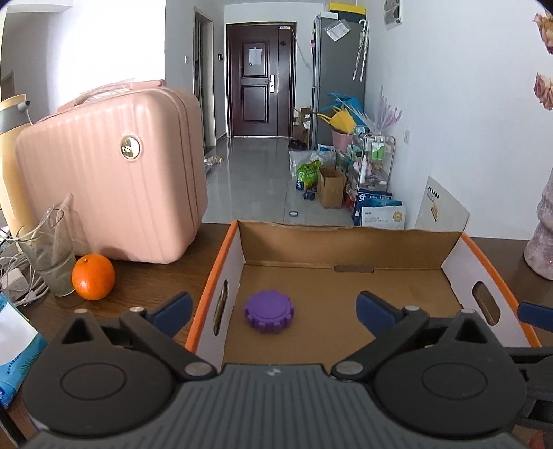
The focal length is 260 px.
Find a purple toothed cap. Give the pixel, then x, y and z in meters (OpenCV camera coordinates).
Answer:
(270, 312), at (-0.005, 0.086, 0.262)

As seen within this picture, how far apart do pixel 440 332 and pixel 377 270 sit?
277 mm

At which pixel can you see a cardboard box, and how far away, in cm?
[346,249], 33.1 cm

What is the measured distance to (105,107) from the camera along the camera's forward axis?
0.212m

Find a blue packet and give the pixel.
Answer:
(14, 349)

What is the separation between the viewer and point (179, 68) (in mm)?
2247

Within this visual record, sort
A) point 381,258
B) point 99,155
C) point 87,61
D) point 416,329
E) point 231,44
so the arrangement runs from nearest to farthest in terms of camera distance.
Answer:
point 416,329, point 99,155, point 381,258, point 87,61, point 231,44

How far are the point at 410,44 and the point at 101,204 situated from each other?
1875 millimetres

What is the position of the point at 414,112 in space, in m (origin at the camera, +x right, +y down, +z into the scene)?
(0.875, -0.743, 1.333)

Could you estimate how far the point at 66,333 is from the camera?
0.062 m

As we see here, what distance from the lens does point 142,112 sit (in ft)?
0.722

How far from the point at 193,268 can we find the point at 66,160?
0.232 metres

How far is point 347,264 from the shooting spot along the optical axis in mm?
343

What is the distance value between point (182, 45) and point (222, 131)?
198.2 cm

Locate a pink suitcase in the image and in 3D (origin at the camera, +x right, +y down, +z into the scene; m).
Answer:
[114, 173], at (-0.186, -0.066, 0.254)

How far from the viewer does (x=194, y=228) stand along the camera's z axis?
34.8cm

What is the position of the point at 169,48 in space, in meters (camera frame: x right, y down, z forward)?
(-1.034, -1.776, 1.909)

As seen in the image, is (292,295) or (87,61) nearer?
(292,295)

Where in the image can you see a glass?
(55, 256)

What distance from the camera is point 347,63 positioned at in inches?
87.01

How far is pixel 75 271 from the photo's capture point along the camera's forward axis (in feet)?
0.836

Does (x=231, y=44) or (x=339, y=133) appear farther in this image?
(x=231, y=44)
